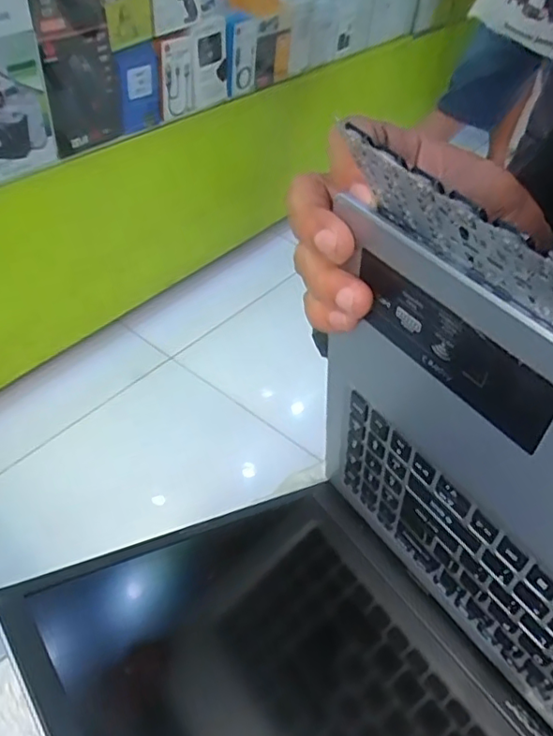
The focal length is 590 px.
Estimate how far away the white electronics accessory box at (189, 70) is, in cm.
122.8
